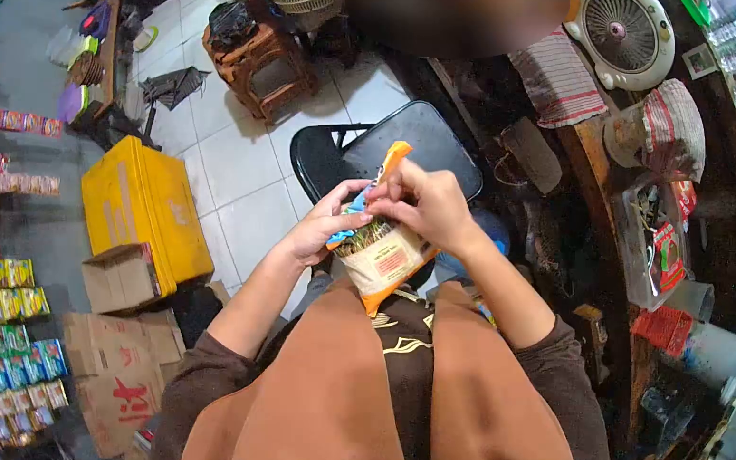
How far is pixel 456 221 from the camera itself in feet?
0.91

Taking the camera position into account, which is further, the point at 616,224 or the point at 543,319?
the point at 616,224

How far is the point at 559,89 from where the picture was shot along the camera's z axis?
46.0cm

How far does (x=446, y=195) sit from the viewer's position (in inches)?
10.60

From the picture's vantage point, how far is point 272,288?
13.12 inches

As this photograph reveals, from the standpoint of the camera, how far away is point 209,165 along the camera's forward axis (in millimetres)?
1416

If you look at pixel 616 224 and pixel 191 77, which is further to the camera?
pixel 191 77

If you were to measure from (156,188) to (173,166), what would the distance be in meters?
0.22

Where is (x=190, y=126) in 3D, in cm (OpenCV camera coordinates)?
(-104.2, -61.2, 141.0)

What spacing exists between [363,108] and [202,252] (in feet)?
3.60

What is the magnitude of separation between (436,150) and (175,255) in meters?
1.13

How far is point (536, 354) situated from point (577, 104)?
514 millimetres

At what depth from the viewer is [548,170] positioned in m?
0.76

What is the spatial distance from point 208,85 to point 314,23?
36.99 inches

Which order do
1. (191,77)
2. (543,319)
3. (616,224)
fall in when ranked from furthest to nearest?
(191,77) > (616,224) > (543,319)

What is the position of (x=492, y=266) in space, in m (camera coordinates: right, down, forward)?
(0.131, 0.038, 0.286)

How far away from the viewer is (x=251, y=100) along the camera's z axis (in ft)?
3.50

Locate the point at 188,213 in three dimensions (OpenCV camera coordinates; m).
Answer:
(-0.896, -0.086, 1.260)

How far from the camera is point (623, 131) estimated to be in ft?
1.26

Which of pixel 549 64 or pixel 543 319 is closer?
pixel 543 319

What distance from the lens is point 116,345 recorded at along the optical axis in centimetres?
85.7

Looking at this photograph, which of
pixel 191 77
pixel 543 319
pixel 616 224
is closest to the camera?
pixel 543 319

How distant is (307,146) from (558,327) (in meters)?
0.59
